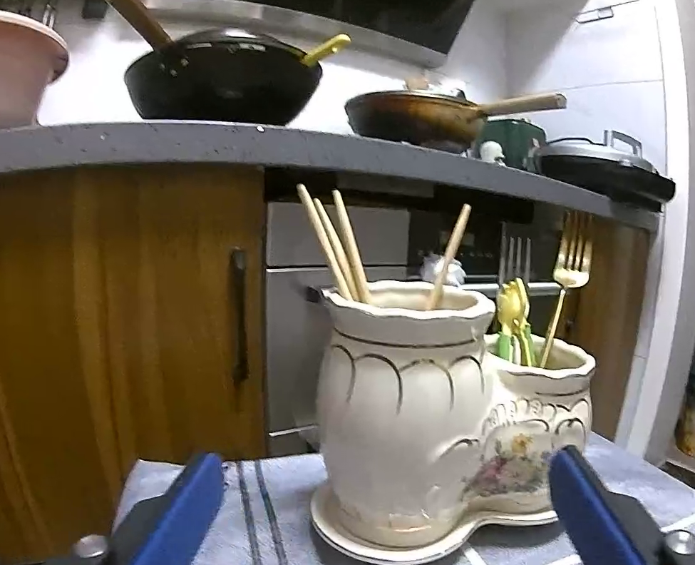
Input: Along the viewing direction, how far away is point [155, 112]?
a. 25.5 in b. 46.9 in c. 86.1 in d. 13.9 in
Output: a
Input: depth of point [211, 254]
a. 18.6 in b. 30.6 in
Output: a
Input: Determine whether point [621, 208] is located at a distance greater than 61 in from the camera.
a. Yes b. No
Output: b
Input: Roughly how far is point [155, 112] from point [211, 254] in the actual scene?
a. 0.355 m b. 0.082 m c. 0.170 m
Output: a
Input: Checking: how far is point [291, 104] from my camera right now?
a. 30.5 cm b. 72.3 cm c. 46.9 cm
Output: b
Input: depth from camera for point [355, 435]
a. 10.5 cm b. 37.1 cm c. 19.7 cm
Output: c
